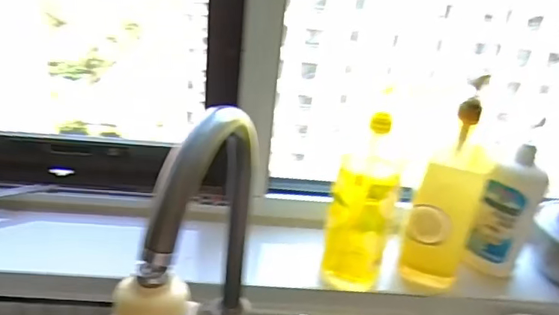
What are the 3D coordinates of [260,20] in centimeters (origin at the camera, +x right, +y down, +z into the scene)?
(-2.5, -17.8, 67.8)

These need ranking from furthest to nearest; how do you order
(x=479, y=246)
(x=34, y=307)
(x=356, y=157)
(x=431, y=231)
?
(x=356, y=157)
(x=479, y=246)
(x=431, y=231)
(x=34, y=307)

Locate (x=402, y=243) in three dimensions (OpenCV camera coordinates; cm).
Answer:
(17.7, 12.4, 75.3)

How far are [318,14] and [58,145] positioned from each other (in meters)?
0.48

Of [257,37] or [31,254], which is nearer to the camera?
[257,37]

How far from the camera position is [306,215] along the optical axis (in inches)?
33.11

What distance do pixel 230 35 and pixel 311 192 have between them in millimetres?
275

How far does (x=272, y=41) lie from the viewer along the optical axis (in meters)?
0.70

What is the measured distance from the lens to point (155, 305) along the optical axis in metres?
0.33

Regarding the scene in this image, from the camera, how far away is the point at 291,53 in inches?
36.22

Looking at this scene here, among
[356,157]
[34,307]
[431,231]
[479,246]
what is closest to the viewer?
[34,307]

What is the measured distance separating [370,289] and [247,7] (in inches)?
16.78

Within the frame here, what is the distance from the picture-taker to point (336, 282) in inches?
28.53

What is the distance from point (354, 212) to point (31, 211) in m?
0.49

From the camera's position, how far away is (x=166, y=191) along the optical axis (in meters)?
0.34

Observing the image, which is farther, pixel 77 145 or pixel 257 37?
pixel 77 145

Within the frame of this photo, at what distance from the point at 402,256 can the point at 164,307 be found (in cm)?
50.0

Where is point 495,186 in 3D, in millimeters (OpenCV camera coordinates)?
(301, 40, 723)

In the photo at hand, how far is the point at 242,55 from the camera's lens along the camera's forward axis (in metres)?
0.69

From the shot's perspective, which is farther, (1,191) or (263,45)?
(1,191)

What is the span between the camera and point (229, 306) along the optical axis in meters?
0.58

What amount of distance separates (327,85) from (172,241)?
63.6 centimetres

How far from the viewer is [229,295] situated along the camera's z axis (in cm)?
57.1
